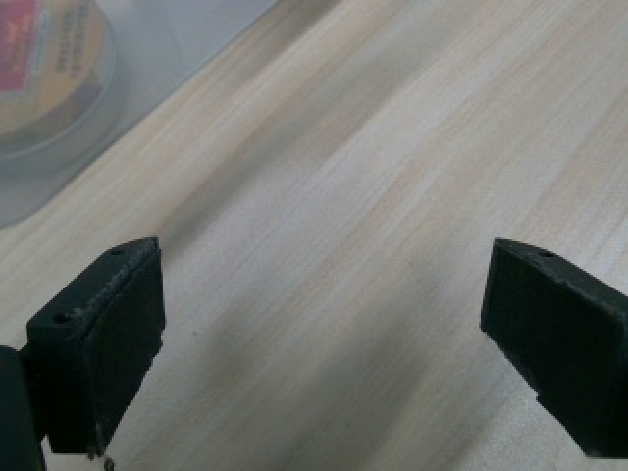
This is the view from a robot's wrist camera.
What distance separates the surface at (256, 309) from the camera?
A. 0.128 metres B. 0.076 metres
A. 0.128 metres
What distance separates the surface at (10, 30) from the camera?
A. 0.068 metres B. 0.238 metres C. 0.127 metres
C. 0.127 metres
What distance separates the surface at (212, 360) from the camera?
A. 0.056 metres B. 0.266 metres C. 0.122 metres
C. 0.122 metres
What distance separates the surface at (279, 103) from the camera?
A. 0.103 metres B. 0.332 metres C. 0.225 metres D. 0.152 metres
D. 0.152 metres
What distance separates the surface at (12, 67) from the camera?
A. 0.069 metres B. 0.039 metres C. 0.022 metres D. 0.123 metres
D. 0.123 metres
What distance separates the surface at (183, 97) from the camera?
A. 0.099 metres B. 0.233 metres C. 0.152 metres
C. 0.152 metres
